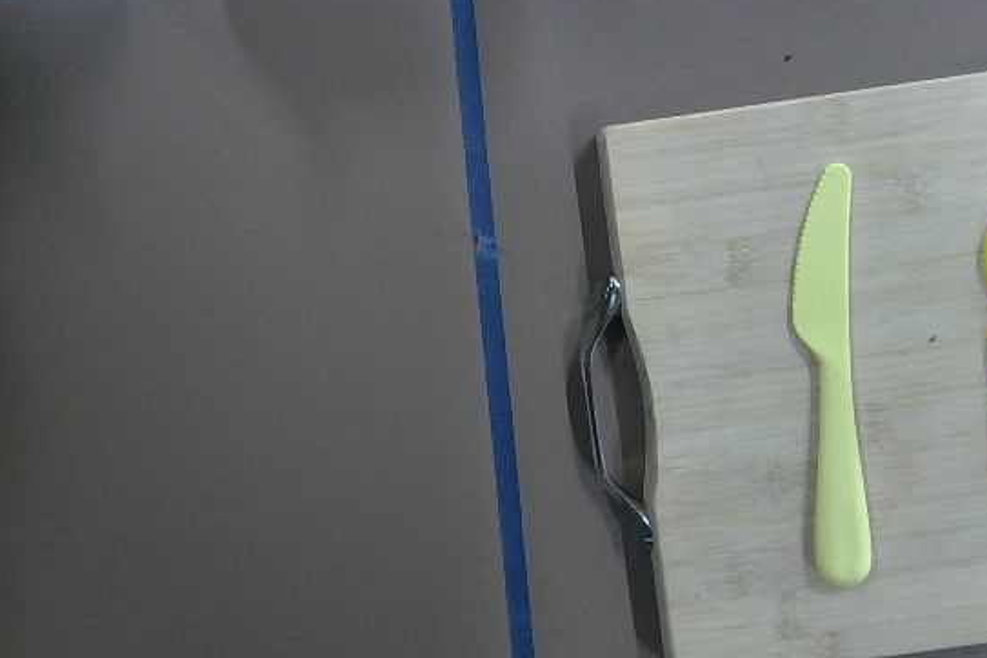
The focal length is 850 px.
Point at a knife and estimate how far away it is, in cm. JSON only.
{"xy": [835, 366], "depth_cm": 35.4}
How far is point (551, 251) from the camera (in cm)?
36.6
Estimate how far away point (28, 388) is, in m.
0.367
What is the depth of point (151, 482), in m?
0.367
